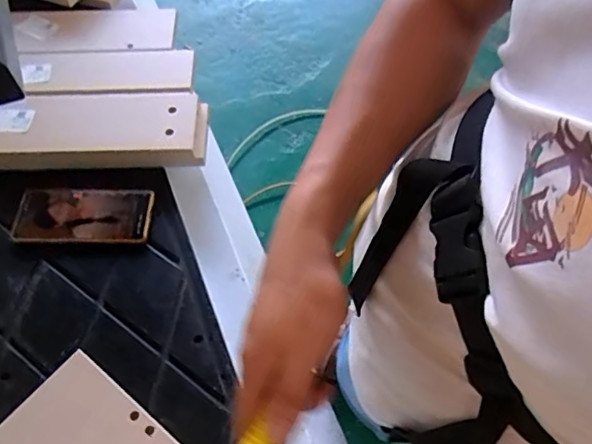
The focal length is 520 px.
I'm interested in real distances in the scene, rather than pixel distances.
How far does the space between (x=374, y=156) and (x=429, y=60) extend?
8.9cm

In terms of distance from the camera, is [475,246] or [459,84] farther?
[459,84]

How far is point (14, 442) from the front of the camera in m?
0.506

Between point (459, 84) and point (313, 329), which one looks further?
point (459, 84)

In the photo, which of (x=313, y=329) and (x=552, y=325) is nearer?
(x=552, y=325)

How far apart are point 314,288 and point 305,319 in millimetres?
21

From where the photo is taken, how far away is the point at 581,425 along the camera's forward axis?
10.17 inches

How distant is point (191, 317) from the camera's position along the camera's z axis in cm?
60.3

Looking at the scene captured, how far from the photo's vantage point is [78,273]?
24.55 inches

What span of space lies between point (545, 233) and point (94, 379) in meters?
0.475

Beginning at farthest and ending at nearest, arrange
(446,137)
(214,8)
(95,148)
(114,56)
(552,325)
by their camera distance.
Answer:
(214,8) → (114,56) → (95,148) → (446,137) → (552,325)

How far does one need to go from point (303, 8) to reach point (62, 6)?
154.9 centimetres

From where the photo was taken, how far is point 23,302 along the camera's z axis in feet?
2.011

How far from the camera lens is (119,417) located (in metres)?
0.524

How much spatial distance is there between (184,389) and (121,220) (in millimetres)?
226

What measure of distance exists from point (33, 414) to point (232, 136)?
1423 mm

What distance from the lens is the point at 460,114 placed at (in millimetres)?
387

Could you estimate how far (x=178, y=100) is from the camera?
72.7 cm

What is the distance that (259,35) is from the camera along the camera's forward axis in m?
2.127

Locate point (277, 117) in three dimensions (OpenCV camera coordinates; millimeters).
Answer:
(-66, -382, 1912)

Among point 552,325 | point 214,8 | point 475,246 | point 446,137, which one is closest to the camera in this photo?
point 552,325

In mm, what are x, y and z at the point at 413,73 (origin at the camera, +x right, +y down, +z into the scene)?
(90, -114, 397)

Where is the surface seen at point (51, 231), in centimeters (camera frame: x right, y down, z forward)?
(-29.8, 1.1, 64.4)
